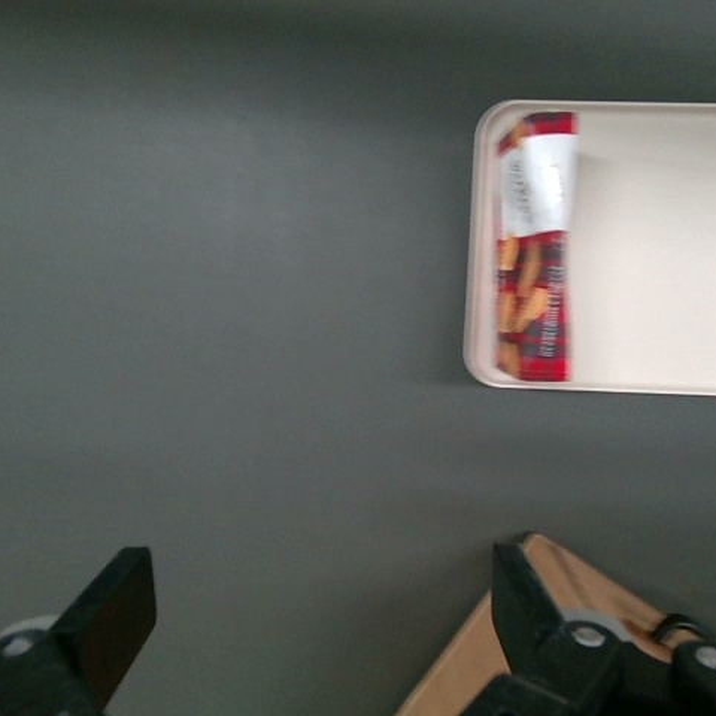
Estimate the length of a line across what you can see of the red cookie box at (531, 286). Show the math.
Actual span ≈ 21.0 cm
Endpoints: (529, 381), (537, 112)
Apparent span = √((537 - 529)² + (381 - 112)²) = 269 px
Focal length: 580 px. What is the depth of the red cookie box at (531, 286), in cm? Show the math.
Depth = focal length · actual span / apparent span = 580 · 21.0 / 269 = 45.3 cm
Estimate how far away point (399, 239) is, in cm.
55.6
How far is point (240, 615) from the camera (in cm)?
61.5
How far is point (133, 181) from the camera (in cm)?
56.2
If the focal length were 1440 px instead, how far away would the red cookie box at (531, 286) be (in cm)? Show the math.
Depth = focal length · actual span / apparent span = 1440 · 21.0 / 269 = 112.4 cm
